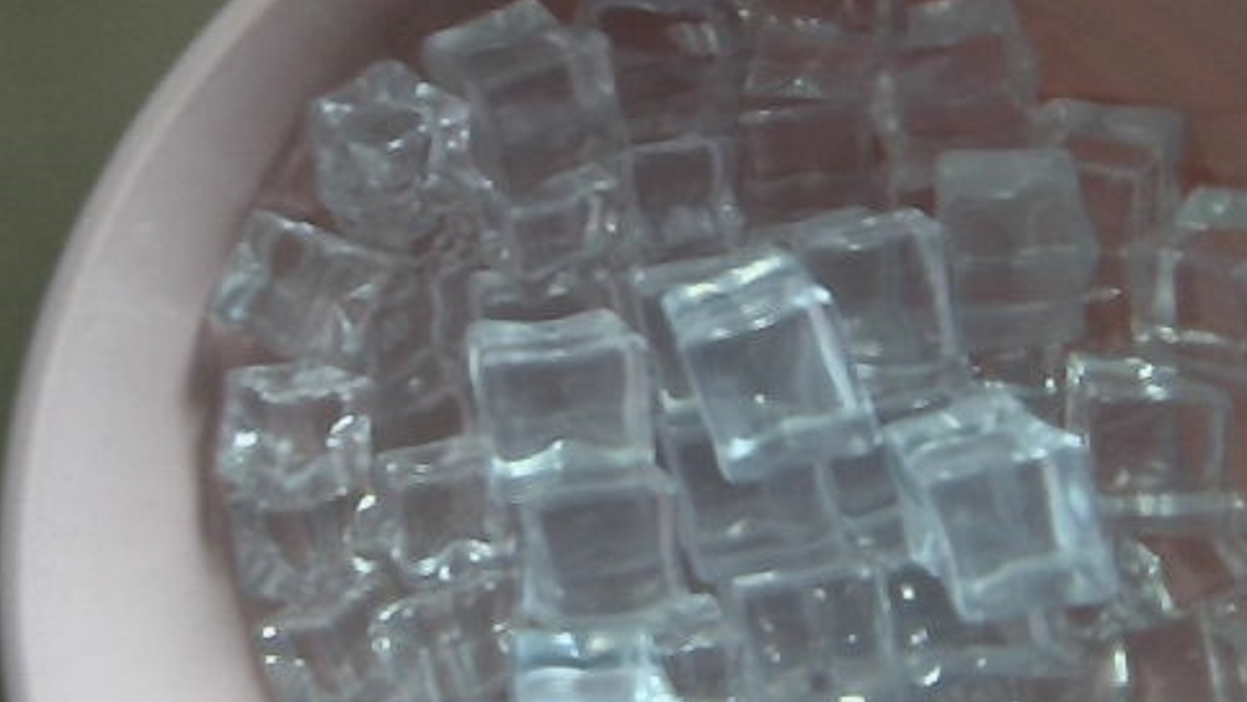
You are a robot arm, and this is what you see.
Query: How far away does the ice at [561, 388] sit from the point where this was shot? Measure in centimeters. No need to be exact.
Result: 18 cm
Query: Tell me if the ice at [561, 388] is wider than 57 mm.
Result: no
